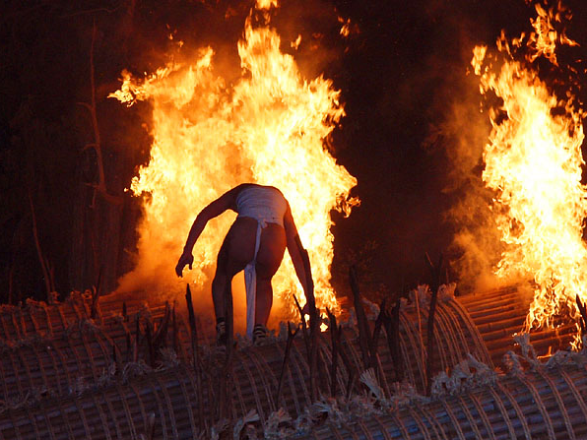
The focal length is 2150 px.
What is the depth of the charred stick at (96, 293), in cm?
1228.1
